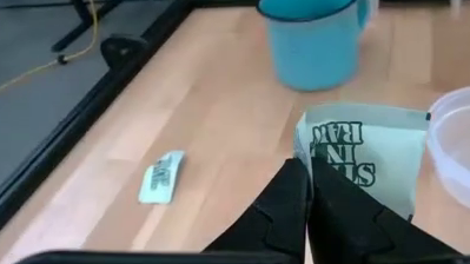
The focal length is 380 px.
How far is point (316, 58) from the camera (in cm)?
39.9
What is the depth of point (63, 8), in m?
3.16
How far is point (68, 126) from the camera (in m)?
0.45
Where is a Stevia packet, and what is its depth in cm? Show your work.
Position in the image: (364, 157)
Edges: (295, 145), (419, 166)
Span in the image = sqrt((419 - 295)**2 + (166 - 145)**2) = 126 px
True span ~ 3.6 cm
Depth = focal length * true span / span in the image = 380 * 3.6 / 126 = 10.9 cm
